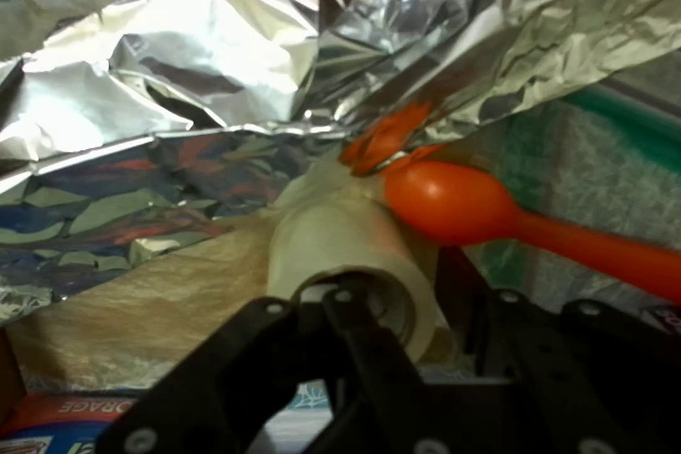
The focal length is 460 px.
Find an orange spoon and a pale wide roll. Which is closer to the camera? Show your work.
Orange spoon: at (446, 197), depth ≈ 17.7 cm
Pale wide roll: at (337, 241), depth ≈ 15.7 cm
Depths: 15.7 < 17.7
Closer: pale wide roll
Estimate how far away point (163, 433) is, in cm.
8.0
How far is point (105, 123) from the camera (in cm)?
16.1
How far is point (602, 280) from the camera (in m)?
0.199
